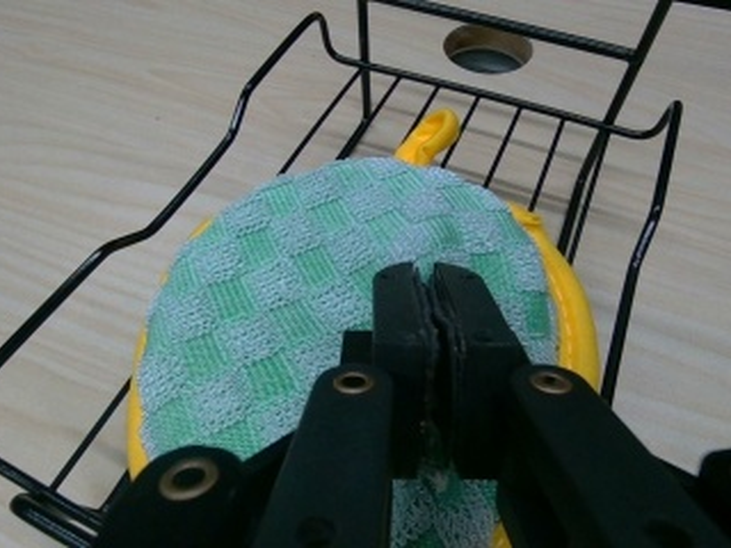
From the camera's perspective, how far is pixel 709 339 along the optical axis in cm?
17.6

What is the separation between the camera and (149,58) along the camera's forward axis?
0.934 feet

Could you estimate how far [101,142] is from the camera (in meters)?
0.248

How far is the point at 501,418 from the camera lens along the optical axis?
0.075 metres

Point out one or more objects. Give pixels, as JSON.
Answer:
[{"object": "round pot holder", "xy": [272, 307]}]

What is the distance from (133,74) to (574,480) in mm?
302

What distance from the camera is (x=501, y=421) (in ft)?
0.246

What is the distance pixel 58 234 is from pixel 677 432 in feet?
0.830

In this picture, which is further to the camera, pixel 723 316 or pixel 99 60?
pixel 99 60

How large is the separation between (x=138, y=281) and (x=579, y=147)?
0.670 feet

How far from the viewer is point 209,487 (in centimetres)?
5.6

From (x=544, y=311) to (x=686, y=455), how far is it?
0.308 feet

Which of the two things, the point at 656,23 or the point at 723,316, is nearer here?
the point at 656,23

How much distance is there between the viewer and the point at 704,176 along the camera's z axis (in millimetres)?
217

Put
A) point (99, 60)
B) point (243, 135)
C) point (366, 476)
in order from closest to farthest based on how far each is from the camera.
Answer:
point (366, 476) < point (243, 135) < point (99, 60)

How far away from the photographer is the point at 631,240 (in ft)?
0.659

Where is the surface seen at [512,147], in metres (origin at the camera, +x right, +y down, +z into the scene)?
(0.070, -0.060, 0.232)

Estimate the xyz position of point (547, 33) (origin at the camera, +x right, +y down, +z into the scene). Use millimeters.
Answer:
(65, -86, 174)
